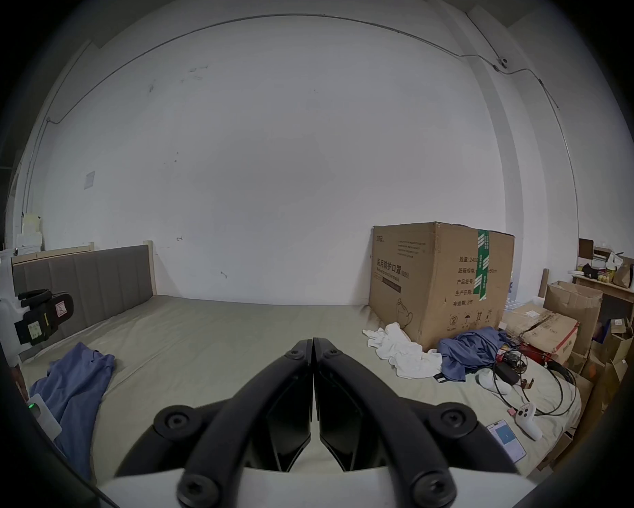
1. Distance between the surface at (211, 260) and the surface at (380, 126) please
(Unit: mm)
Roughly 1419 millimetres
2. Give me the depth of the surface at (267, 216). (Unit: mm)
Roughly 1108 millimetres
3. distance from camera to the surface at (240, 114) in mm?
Roughly 1019 millimetres
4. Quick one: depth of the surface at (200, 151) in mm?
Roughly 1026 millimetres
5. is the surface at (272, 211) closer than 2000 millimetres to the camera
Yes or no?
Yes
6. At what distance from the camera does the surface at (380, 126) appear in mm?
Roughly 1089 millimetres
